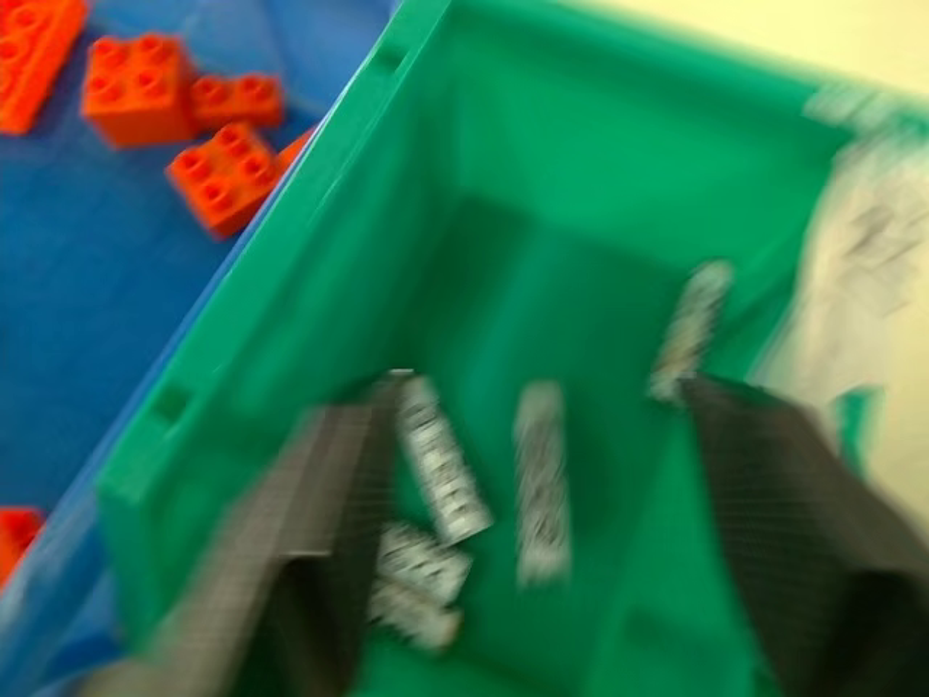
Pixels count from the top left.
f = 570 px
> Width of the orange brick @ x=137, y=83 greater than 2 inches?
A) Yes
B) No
B
